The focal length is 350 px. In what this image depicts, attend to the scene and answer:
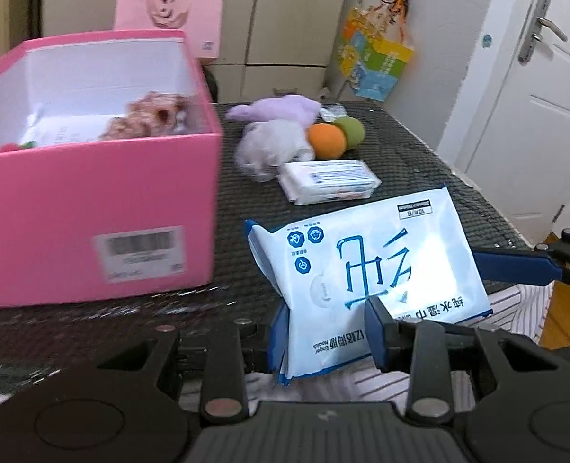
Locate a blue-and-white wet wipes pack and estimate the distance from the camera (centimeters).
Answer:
(367, 262), 16.6 centimeters

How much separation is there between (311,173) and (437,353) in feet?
0.844

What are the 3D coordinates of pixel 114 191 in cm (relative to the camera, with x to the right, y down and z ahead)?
(-8.4, -1.9, 15.8)

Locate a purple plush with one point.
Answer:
[277,108]

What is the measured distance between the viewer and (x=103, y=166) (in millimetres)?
147

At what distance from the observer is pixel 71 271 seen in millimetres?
179

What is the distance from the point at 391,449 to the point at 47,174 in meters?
0.168

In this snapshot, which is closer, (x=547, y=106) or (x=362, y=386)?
(x=362, y=386)

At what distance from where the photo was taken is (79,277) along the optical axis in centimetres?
18.4

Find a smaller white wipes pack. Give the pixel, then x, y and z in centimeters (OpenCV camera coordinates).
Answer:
[330, 179], at (4.1, -4.7, 31.7)

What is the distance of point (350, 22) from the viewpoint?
97.4 cm

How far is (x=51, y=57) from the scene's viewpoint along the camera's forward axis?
0.309 metres

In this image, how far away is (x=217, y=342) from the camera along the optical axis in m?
0.091

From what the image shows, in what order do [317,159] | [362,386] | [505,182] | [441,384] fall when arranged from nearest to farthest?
[441,384] → [362,386] → [317,159] → [505,182]

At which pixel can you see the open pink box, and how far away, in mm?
(83, 195), 152 mm

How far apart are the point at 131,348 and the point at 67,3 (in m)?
1.135

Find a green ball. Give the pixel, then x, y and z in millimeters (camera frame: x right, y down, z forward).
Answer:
(350, 132), at (73, -112, 385)

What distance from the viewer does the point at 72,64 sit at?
1.073 ft

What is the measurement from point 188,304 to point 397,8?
3.268 ft

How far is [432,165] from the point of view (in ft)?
1.362

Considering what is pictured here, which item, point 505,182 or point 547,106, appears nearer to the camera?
point 547,106

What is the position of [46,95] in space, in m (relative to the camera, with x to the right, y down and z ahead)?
(-0.299, -0.161, 0.337)

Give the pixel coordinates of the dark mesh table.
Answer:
(414, 157)
